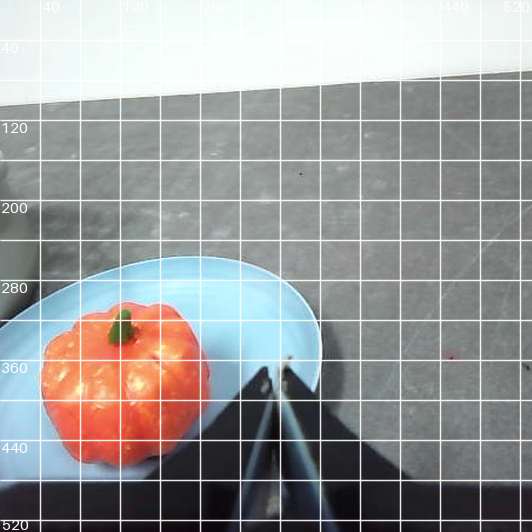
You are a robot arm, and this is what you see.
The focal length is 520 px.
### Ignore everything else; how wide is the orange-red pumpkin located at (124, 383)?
0.073 m

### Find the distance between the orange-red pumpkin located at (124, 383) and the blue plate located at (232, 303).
0.123 m

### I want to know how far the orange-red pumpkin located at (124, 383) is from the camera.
0.227 m

